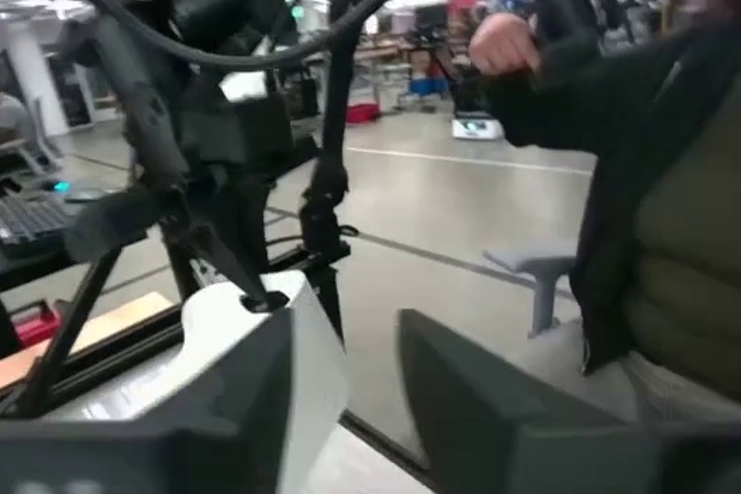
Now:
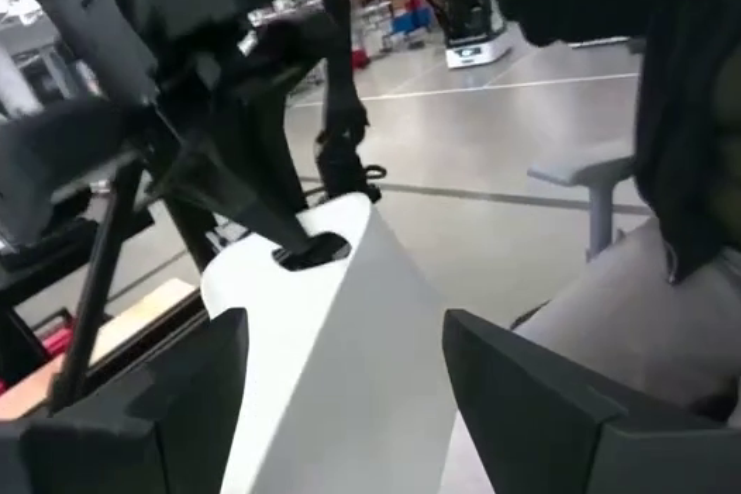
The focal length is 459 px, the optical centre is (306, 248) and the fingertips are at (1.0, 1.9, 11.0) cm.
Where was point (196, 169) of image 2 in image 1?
[199, 233]
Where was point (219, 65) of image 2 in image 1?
[227, 175]
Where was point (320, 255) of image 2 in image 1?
[272, 305]
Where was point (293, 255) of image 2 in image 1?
[254, 301]
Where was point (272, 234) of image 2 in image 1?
[242, 285]
